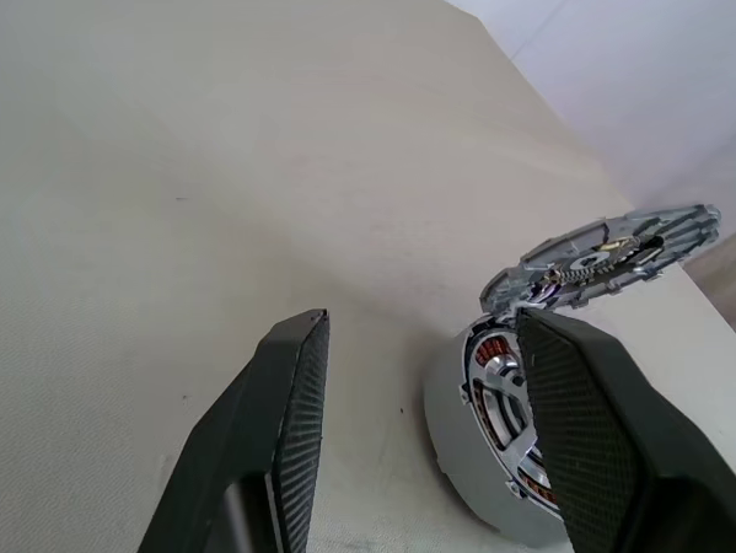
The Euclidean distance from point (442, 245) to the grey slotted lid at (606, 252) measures 11.2 centimeters.
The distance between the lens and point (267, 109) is 25.8 centimeters.
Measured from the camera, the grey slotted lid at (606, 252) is 18.2 centimeters away.
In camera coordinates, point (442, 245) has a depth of 28.3 centimeters.
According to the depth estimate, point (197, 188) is 19.5 centimeters from the camera.
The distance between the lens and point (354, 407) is 17.7 centimeters.
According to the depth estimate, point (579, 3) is 77.5 centimeters from the camera.
